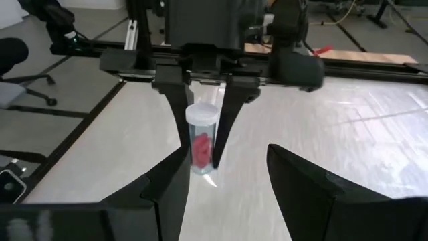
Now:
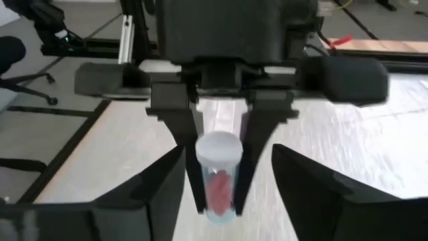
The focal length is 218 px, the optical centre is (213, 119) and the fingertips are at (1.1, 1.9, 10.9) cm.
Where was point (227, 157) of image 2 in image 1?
[208, 118]
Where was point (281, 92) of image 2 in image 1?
[251, 77]
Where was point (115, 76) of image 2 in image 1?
[131, 57]
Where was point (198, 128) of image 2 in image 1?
[189, 101]
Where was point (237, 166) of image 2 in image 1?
[215, 127]
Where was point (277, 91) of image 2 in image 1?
[248, 76]
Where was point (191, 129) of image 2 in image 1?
[184, 100]
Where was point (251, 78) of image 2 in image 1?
[229, 66]
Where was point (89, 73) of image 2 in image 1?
[112, 55]
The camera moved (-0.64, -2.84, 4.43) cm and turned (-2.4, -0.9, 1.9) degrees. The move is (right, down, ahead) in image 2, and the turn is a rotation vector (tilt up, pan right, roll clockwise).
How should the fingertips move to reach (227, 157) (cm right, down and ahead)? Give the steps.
In image 1: (208, 118)
Lens distortion: small
Corrected for the turn = (208, 118) rotated by (2.4, 0.9, -1.9) degrees = (211, 109)
Parallax in y = 109 - 157 = -48 px
Pixels from centre = 109 - 119 = -10 px
Depth = (focal length * move down - pixels from centre * move ahead) / parallax = (218 * (-2.84) - (-10) * 4.43) / (-48) = (-619.12 - (-44.3)) / (-48) = -574.82 / (-48) = 12.0 cm
Right of the camera = (x - centre x) * depth / focal length = (227 - 213) * 12.0 / 218 = 0.8 cm
Down from the camera = (y - centre y) * depth / focal length = (157 - 119) * 12.0 / 218 = 2.1 cm
From the fingertips = (right, down, depth) - fingertips = (0.8, 2.1, 12.0) - (1.1, 1.9, 10.9) = (-0.3, 0.2, 1.1) cm
Between the fingers? maybe
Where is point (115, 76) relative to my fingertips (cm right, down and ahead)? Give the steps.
In image 1: (131, 57)
Lens distortion: small
Corrected for the turn = (131, 57) rotated by (2.4, 0.9, -1.9) degrees = (132, 50)
Parallax in y = 50 - 76 = -26 px
Pixels from centre = 50 - 119 = -69 px
Depth = (focal length * move down - pixels from centre * move ahead) / parallax = (218 * (-2.84) - (-69) * 4.43) / (-26) = (-619.12 - (-305.67)) / (-26) = -313.45 / (-26) = 12.1 cm
Right of the camera = (x - centre x) * depth / focal length = (115 - 213) * 12.1 / 218 = -5.4 cm
Down from the camera = (y - centre y) * depth / focal length = (76 - 119) * 12.1 / 218 = -2.4 cm
From the fingertips = (right, down, depth) - fingertips = (-5.4, -2.4, 12.1) - (1.1, 1.9, 10.9) = (-6.5, -4.3, 1.2) cm
Between the fingers? no
